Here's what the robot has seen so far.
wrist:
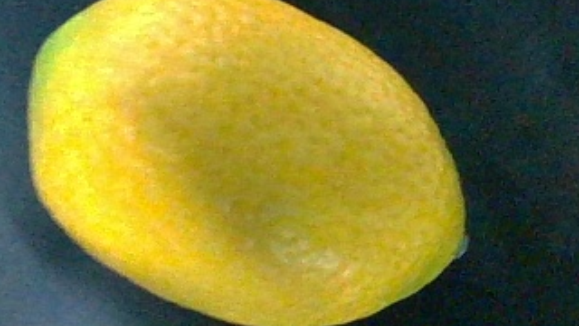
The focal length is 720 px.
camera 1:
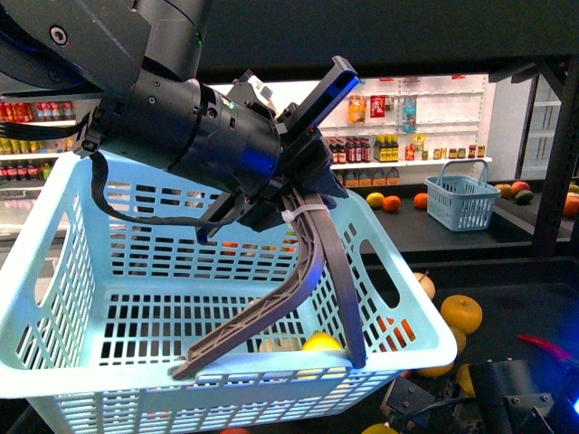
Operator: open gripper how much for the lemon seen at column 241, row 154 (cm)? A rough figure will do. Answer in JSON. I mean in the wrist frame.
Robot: {"estimate_cm": 6}
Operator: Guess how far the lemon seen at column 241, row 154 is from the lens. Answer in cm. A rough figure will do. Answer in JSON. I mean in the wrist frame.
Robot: {"estimate_cm": 11}
